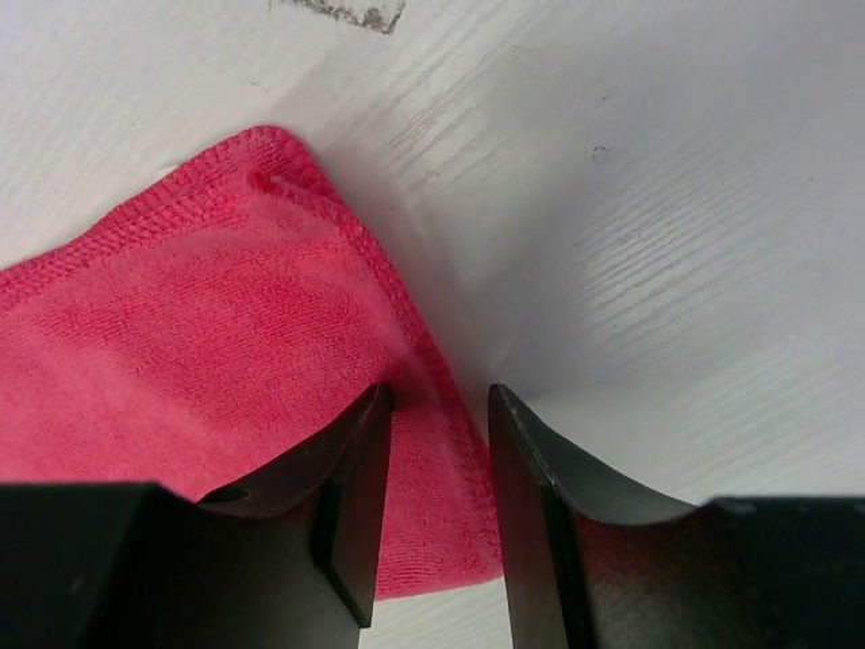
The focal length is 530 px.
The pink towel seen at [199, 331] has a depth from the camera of fifteen centimetres.
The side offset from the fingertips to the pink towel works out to seven centimetres to the left.
